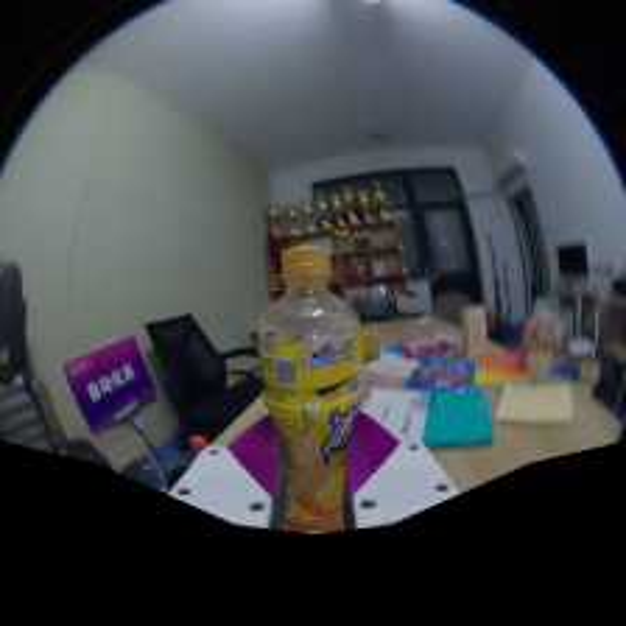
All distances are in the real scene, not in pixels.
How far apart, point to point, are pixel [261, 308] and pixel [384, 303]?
1.54 m
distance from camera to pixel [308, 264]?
0.12 m
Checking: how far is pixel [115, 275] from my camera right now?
1.14 m
